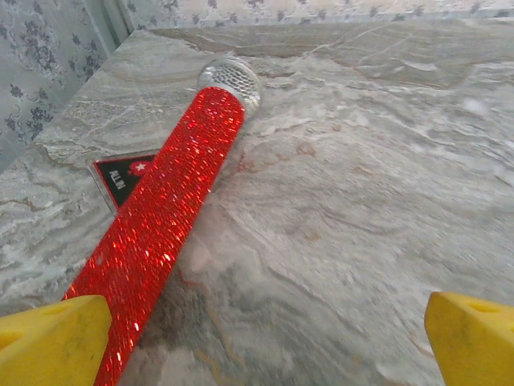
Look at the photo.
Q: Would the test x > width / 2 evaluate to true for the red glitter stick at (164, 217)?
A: no
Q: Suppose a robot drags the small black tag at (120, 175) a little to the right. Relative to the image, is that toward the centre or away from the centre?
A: toward the centre
